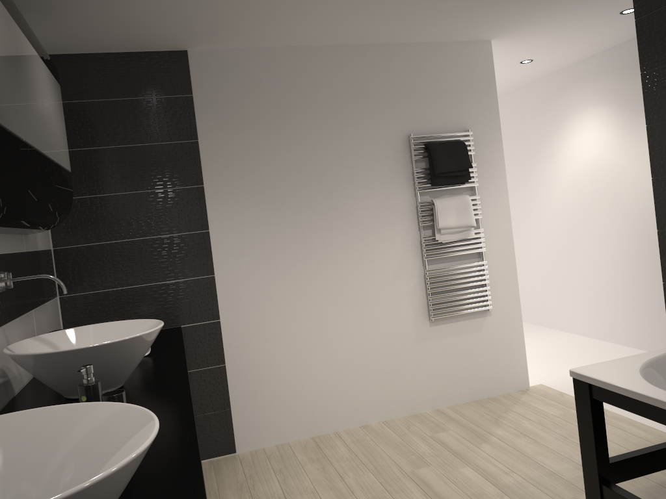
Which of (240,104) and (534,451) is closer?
(534,451)

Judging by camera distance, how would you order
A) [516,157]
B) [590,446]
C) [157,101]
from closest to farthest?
[590,446] < [157,101] < [516,157]

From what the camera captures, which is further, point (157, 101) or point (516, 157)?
point (516, 157)

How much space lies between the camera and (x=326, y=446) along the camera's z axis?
11.7 feet

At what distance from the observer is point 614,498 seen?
7.15 ft

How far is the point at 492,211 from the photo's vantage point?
4.11 meters

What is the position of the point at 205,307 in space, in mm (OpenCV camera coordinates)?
(-787, 471, 3551)

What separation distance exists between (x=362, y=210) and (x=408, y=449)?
1.51 metres

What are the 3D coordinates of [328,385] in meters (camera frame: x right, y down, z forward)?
(-0.03, 1.01, 3.76)

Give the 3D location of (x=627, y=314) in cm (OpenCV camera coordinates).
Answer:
(252, 72, 494)

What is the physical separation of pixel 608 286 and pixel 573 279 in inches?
17.6

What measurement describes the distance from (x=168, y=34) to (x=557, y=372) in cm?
369

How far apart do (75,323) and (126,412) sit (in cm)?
245

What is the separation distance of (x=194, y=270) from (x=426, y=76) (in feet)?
6.70

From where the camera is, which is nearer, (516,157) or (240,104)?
(240,104)

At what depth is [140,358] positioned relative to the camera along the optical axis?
217 cm

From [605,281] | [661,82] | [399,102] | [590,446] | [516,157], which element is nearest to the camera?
[590,446]

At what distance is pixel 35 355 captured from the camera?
75.2 inches

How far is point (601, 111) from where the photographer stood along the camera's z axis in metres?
4.95

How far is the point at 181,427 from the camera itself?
1.64m

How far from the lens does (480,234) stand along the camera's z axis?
4034 mm

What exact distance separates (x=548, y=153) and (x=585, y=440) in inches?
154

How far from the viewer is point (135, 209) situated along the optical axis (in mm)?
3446
